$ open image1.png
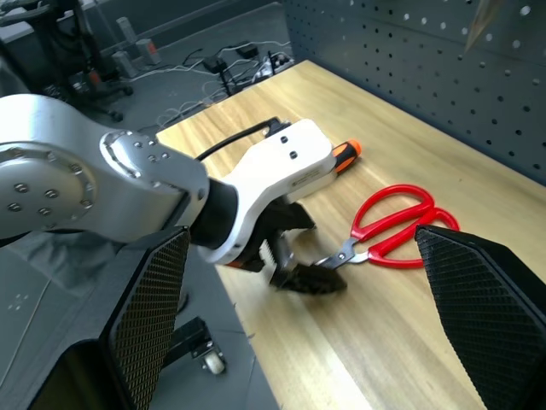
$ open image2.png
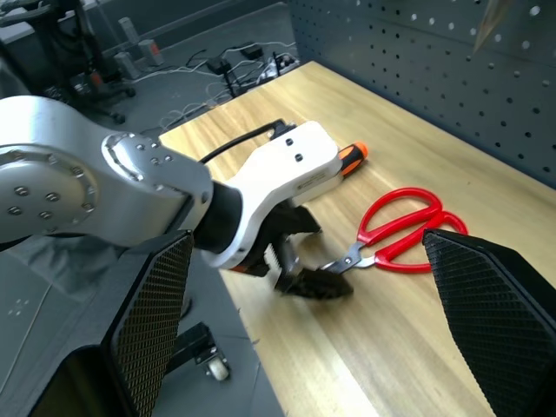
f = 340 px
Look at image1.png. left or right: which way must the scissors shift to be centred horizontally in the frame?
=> Left.
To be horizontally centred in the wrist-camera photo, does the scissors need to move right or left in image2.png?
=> Left.
